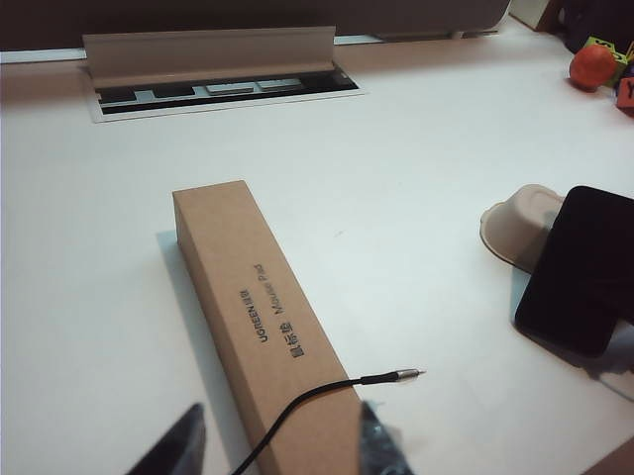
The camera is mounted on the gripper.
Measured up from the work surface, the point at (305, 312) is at 0.068 meters.
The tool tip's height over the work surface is 0.254 meters.
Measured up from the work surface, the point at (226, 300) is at 0.067 meters.
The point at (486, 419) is 0.000 meters above the work surface.
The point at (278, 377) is 0.068 meters above the work surface.
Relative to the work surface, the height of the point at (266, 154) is 0.000 meters.
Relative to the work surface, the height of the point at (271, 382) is 0.068 meters.
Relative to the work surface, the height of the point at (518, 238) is 0.023 meters.
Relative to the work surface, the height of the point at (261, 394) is 0.068 meters.
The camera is 0.349 meters above the work surface.
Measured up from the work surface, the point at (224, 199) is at 0.067 meters.
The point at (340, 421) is 0.069 meters above the work surface.
